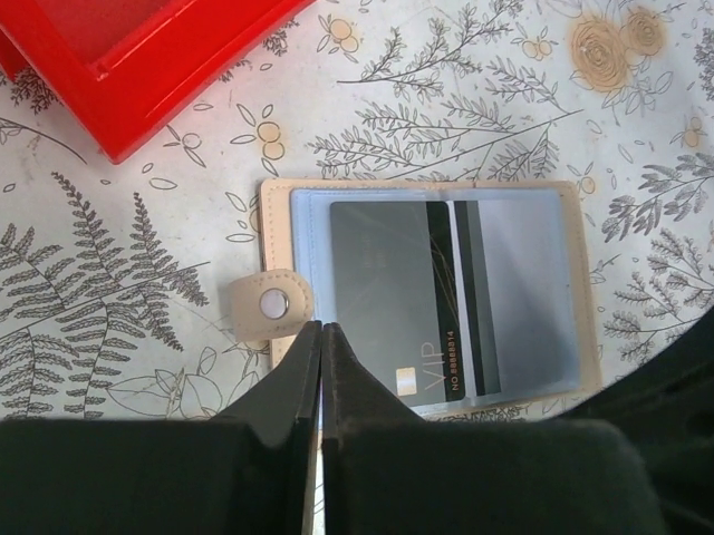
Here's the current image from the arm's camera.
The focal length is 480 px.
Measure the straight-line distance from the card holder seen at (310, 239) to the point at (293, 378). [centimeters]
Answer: It comes to 10.3 cm.
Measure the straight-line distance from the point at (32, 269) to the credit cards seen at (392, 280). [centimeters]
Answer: It comes to 13.5 cm.
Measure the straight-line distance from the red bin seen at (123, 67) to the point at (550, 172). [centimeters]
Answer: It comes to 20.3 cm.
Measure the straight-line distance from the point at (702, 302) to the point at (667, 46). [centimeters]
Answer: It comes to 15.3 cm.
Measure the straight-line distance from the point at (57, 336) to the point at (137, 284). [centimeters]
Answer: It comes to 3.2 cm.
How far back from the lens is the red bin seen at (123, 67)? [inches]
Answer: That's 5.4 in.
